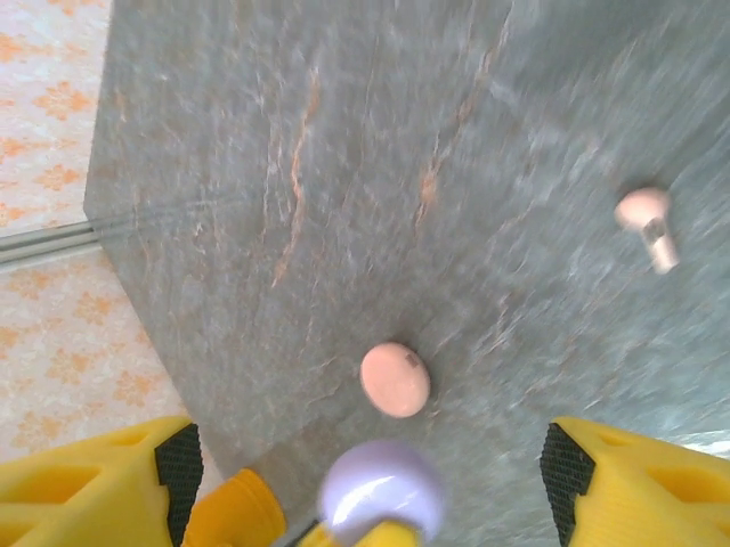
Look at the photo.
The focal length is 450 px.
Which sits in front relative to the camera, the spot at pixel 656,308 or the spot at pixel 481,529?
A: the spot at pixel 656,308
B: the spot at pixel 481,529
A
how far between the spot at pixel 663,139 and the spot at pixel 481,529
A: 37.7 centimeters
B: 17.9 centimeters
C: 26.0 centimeters
D: 12.4 centimeters
C
The spot at pixel 339,487 — depth?
A: 8.3 centimeters
B: 72.9 centimeters
C: 35.3 centimeters
D: 17.1 centimeters
D
From where this photo was taken, how far away is the spot at pixel 713,365?
A: 9.3 centimeters
B: 17.7 centimeters
B
What distance is the spot at pixel 663,139 from the camera at?
A: 16.6 centimeters
B: 31.8 centimeters
A
camera to the spot at pixel 76,147 distance pls
A: 56.3 centimeters
B: 35.3 centimeters
A
Camera distance of the spot at pixel 74,350?
A: 22.5 centimeters
B: 13.2 centimeters
C: 38.3 centimeters
D: 65.4 centimeters
D
